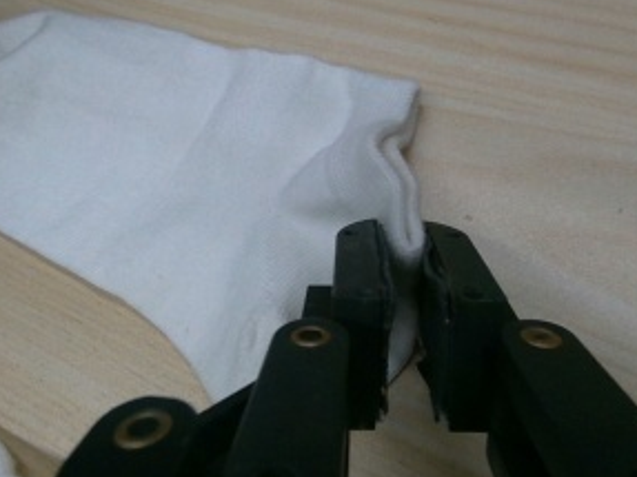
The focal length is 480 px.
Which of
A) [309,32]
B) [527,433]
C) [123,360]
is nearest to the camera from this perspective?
[527,433]

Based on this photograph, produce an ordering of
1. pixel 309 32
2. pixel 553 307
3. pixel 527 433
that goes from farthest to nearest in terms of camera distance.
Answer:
pixel 309 32 > pixel 553 307 > pixel 527 433

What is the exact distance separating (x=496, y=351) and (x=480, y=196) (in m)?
0.057

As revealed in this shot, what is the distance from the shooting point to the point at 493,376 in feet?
0.227

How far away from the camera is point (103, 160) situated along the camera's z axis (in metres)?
0.136

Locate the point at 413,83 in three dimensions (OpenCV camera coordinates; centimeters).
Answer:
(2.6, -4.2, 12.8)

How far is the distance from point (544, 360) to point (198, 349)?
0.067m

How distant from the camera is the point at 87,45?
0.530 feet

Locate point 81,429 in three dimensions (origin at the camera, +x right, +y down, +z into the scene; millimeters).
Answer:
(-57, 46, 121)

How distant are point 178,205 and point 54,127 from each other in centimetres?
5.7

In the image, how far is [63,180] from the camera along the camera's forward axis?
137 millimetres

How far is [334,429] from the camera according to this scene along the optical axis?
52mm

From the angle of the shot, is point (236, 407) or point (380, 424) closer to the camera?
point (236, 407)

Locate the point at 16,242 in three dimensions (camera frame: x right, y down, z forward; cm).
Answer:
(-8.4, 0.1, 14.2)

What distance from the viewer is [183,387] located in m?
0.103

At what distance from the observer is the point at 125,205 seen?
0.126 metres

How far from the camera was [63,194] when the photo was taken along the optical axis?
135 mm

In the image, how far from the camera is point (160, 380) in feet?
0.386

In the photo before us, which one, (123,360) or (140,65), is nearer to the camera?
(123,360)

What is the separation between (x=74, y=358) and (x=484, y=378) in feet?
0.343

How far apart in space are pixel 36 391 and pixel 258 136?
85 millimetres

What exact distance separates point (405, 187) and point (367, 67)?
0.055 meters

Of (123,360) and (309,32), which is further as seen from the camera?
(309,32)
